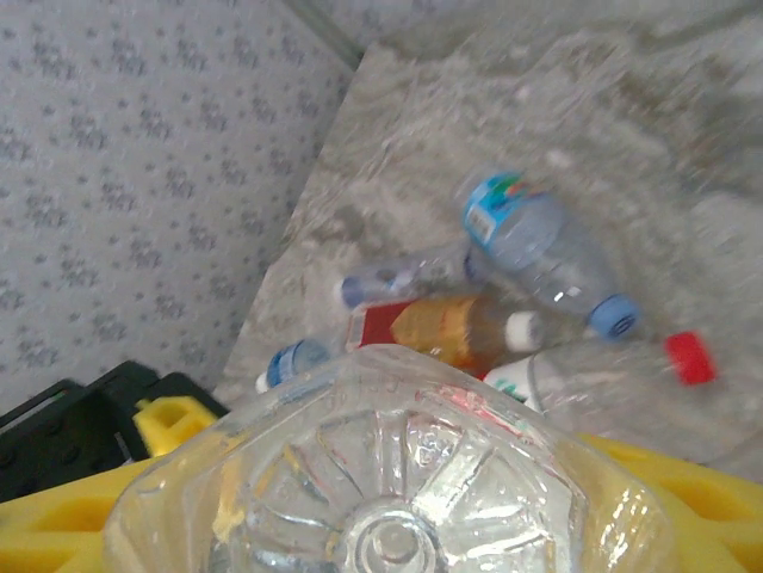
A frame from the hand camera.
Between the blue-labelled bottle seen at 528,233 and the white cap seen at 522,333, which is tinier in actual size?
=> white cap
In the image, does the white cap seen at 522,333 appear up or down from the blue-labelled bottle?
=> down
